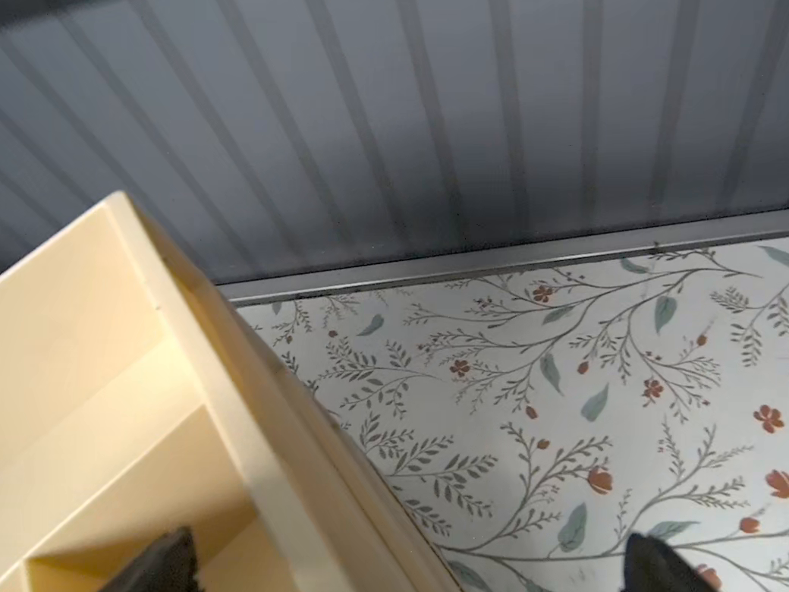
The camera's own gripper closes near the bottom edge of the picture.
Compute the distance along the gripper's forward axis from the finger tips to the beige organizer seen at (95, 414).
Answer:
8.2 centimetres.
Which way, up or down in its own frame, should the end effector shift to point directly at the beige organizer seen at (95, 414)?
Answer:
Down.
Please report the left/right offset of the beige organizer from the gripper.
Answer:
11.8 centimetres to the left.
